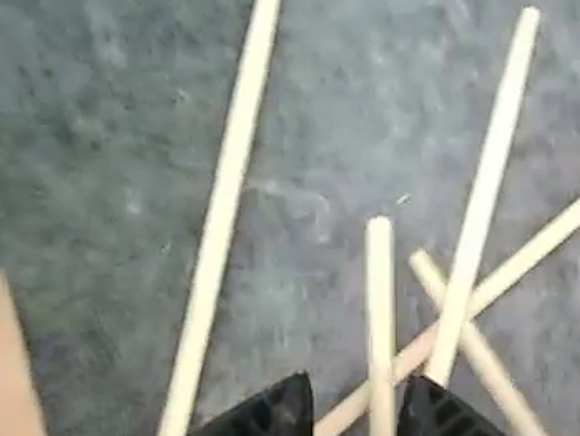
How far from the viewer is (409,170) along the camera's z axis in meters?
0.190

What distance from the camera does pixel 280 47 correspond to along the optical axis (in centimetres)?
18.2

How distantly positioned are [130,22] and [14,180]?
4.3 centimetres

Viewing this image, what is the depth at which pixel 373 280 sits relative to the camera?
185 mm

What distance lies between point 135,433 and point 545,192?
12.2 cm

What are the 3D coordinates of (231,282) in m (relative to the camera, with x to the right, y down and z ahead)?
(-0.014, 0.015, 0.179)

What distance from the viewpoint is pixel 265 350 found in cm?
18.0

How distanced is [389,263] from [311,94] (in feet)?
0.149

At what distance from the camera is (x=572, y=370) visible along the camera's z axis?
0.202m

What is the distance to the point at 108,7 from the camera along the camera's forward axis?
172mm

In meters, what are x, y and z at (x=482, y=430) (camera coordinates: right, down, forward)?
(0.030, 0.033, 0.113)

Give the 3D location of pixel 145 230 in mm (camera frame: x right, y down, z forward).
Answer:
(-33, 3, 174)

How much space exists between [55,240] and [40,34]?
4.4 centimetres

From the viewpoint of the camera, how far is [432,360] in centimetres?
18.7

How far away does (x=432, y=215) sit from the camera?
0.628 ft

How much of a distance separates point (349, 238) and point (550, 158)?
0.061 meters

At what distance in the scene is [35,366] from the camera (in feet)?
0.548
